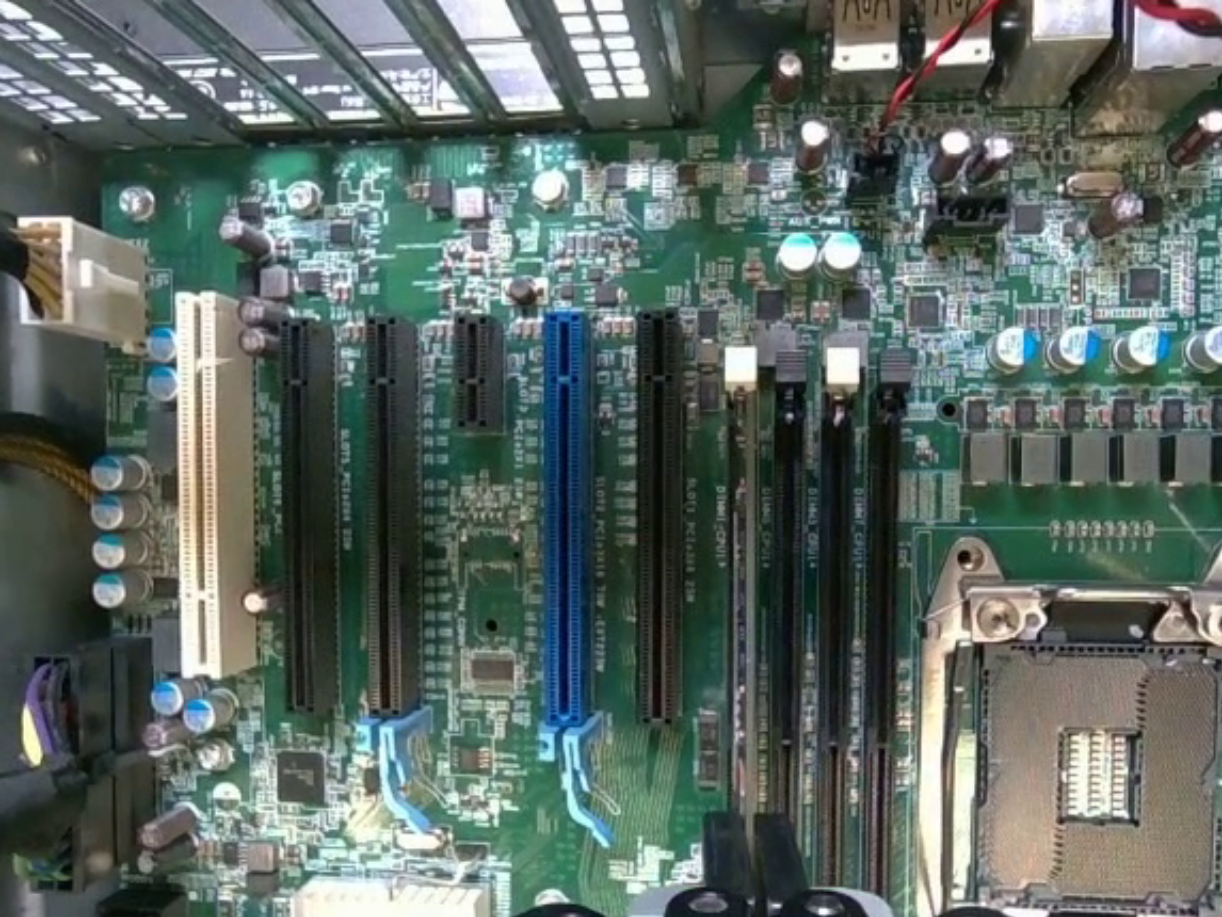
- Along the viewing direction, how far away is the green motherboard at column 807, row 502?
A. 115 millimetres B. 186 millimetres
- B
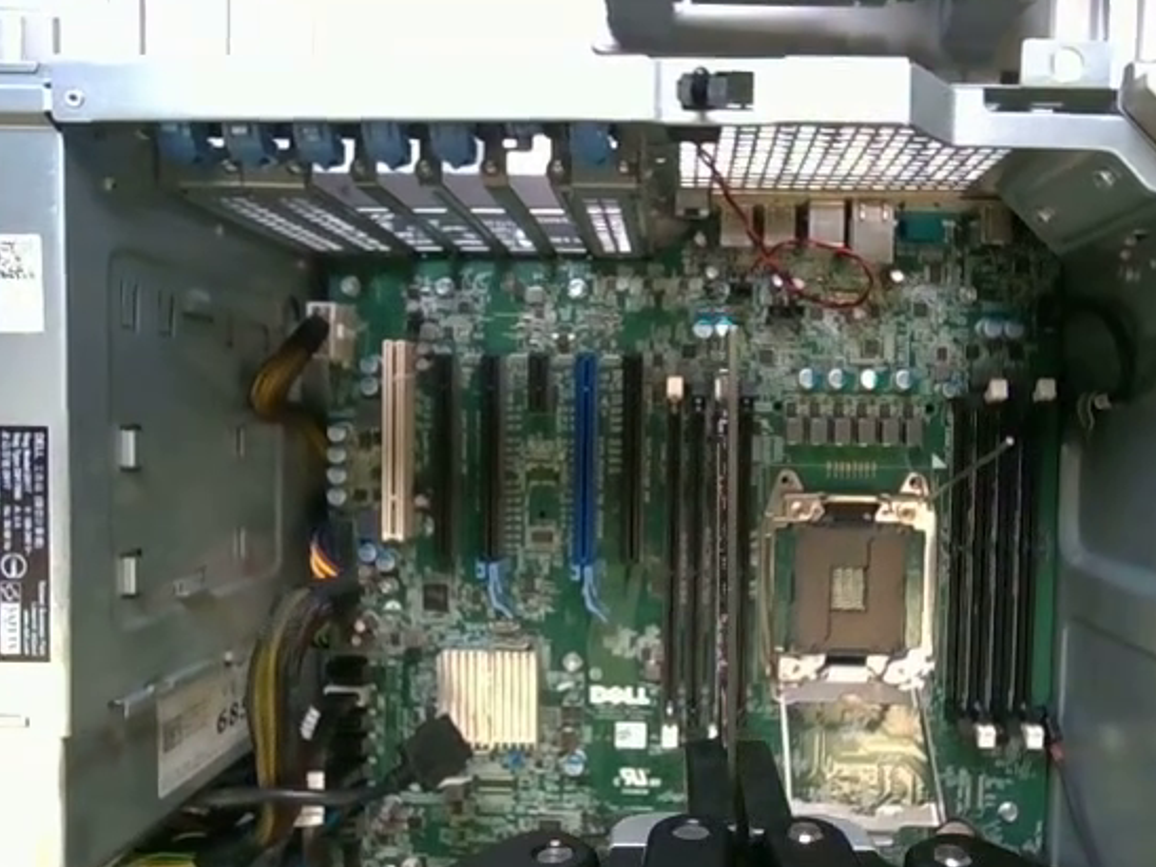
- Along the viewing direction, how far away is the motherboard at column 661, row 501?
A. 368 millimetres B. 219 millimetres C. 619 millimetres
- A
